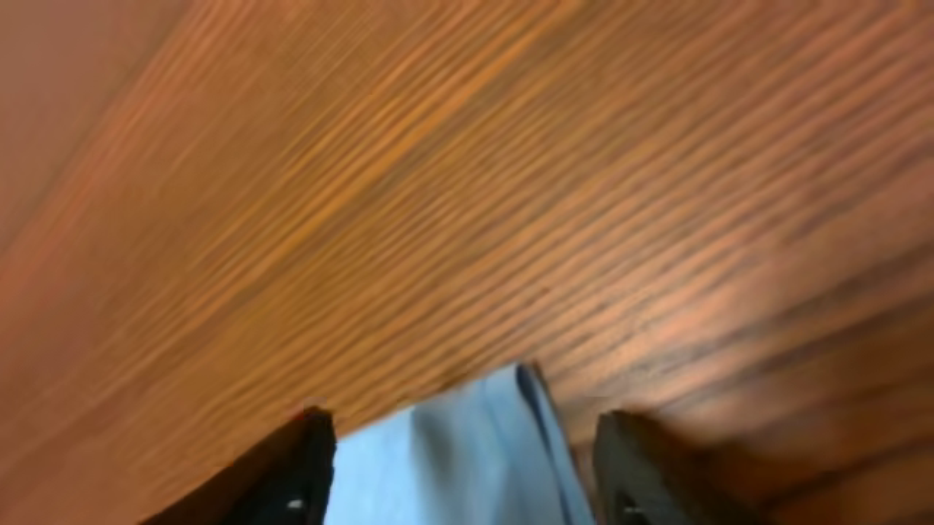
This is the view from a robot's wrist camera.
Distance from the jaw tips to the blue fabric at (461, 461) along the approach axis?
1.6 cm in the pointing direction.
